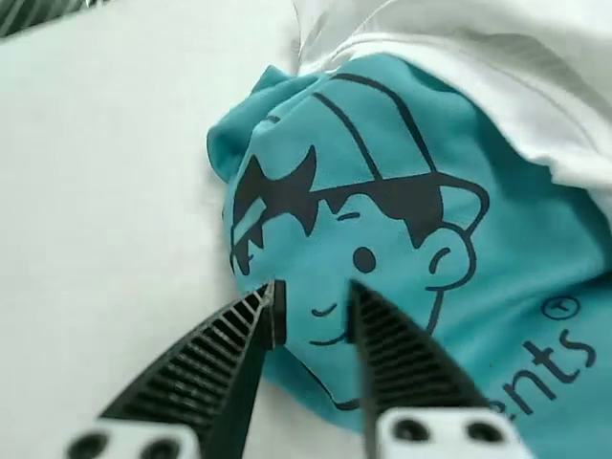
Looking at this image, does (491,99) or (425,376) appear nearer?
(425,376)

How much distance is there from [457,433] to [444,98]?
0.12m

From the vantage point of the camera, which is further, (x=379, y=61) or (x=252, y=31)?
(x=252, y=31)

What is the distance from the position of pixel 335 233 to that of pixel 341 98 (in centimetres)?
5.4

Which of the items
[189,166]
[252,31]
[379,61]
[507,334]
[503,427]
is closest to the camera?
[503,427]

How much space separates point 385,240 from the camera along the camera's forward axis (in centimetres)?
16.0

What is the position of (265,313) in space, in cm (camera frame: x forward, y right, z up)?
(11.9, -1.1, -2.3)

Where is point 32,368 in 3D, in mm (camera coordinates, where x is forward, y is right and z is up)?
(238, -150, -76)

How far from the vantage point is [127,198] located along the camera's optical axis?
28.5 centimetres

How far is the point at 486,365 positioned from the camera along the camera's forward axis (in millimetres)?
142

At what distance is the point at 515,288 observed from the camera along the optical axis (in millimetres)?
144

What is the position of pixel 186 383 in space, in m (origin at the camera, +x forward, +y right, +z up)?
(0.089, -0.024, -0.032)

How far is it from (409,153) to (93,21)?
1.338 feet

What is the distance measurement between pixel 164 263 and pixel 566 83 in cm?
20.9

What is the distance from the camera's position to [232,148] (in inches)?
9.78

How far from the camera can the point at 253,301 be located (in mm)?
122

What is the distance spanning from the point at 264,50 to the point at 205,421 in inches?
11.71

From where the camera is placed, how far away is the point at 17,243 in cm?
29.5

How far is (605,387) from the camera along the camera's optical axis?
0.13m

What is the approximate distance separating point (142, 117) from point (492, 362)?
290 mm

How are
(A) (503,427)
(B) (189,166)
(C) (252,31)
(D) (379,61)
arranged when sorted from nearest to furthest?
(A) (503,427), (D) (379,61), (B) (189,166), (C) (252,31)

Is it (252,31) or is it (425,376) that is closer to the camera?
(425,376)

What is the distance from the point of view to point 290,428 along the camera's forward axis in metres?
0.18
